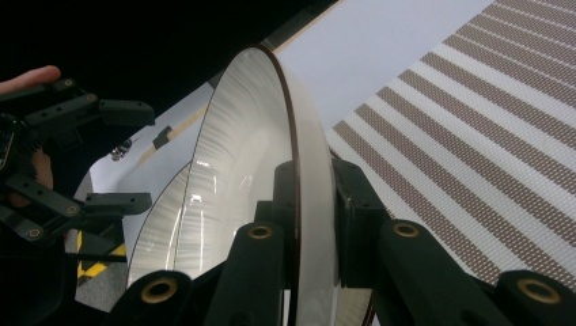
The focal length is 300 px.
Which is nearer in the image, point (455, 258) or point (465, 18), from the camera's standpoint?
point (455, 258)

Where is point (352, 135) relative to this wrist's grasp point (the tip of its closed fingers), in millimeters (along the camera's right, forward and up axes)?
(43, 123, 31)

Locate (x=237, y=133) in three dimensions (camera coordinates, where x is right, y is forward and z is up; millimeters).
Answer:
(-31, 186, 19)

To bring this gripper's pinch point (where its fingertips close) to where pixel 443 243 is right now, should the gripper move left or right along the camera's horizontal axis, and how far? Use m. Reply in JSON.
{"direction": "right", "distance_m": 0.084}

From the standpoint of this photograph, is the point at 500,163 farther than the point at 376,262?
Yes

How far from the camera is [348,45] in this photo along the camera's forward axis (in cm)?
28.2

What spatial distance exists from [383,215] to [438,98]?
0.18 meters

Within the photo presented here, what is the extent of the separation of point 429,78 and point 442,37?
0.140 feet

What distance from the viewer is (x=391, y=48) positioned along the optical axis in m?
0.26

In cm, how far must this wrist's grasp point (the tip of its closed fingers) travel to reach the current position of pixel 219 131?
9.9

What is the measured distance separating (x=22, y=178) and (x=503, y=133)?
12.33 inches

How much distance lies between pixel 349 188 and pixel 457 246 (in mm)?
126

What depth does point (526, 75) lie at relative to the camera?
19.9cm

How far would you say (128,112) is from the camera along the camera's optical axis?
24.6 centimetres

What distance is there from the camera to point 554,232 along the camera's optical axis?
0.511ft

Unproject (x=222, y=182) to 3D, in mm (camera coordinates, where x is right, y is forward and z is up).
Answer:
(-43, 196, -12)

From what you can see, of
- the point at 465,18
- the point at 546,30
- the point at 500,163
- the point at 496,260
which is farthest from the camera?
the point at 465,18

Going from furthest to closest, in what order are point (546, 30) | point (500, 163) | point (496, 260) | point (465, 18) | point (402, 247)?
point (465, 18) → point (546, 30) → point (500, 163) → point (496, 260) → point (402, 247)

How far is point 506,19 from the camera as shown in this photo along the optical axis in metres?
0.22

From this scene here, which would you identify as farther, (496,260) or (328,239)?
(496,260)

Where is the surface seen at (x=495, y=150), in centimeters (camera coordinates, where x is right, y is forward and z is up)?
(13.2, 18.6, 0.9)

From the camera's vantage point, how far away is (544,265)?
0.497 feet

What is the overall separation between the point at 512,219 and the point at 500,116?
7.0 centimetres

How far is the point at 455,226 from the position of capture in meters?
0.18

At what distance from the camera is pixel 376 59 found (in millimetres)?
259

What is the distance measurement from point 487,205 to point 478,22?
0.15m

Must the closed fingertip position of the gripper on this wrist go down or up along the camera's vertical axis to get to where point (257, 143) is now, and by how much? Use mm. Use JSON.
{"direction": "up", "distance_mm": 21}
